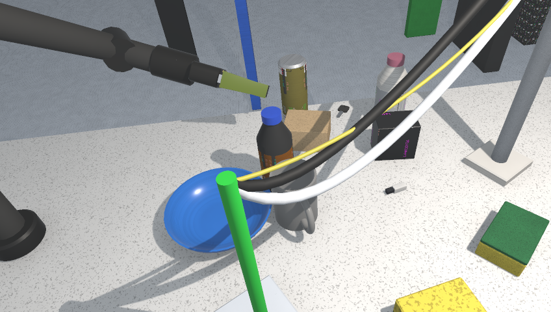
Q: Work out how far the box at (x=308, y=128) is from the camera's viewpoint. A rough figure will do.
A: 26 inches
Q: Estimate the camera's range to the bowl at (x=206, y=214). A rough figure will do.
A: 24 inches
Q: Give me the depth of the plug at (x=396, y=188). A rough figure will do.
A: 23 inches
